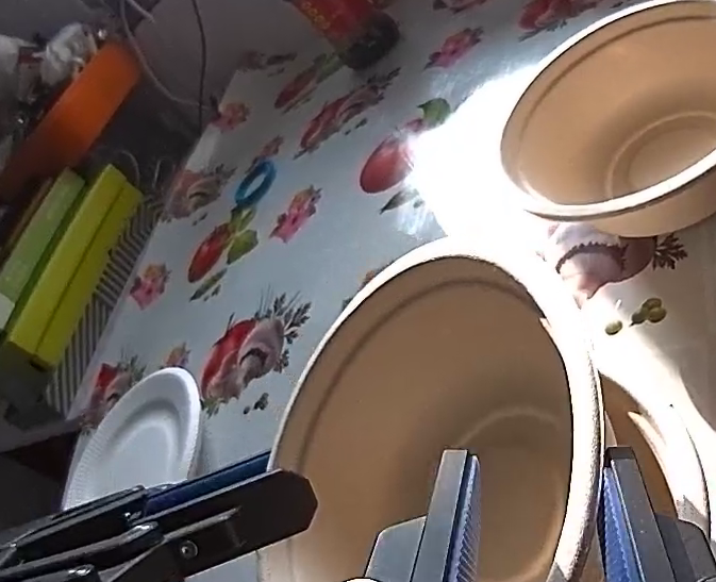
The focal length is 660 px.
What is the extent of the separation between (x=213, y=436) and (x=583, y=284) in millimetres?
270

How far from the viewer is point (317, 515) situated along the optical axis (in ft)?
0.646

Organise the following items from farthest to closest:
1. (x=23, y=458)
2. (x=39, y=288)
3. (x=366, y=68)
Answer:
(x=23, y=458) → (x=39, y=288) → (x=366, y=68)

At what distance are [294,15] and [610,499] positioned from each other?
812 millimetres

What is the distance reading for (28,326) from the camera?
0.717m

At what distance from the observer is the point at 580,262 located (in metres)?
0.275

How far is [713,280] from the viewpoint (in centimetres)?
21.8

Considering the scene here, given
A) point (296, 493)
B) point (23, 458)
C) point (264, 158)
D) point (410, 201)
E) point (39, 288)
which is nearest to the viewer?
point (296, 493)

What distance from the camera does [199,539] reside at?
6.41 inches

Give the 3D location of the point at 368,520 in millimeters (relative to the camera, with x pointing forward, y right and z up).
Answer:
(199, 1, -72)

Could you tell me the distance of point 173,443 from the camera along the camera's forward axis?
17.38 inches

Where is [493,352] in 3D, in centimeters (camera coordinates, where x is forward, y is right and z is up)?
(18.0, 3.7, -1.7)

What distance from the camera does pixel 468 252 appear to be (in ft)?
0.539

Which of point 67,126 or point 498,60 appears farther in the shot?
point 67,126

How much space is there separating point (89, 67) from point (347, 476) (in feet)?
2.687

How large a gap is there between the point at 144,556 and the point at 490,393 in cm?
10.7

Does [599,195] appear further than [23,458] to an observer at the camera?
No

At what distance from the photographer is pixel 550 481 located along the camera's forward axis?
6.63 inches

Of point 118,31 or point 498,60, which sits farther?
point 118,31

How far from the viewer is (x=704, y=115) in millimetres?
259

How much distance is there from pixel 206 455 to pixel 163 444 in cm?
5.5

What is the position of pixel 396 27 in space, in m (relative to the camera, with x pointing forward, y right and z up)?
(0.620, 0.028, 0.262)
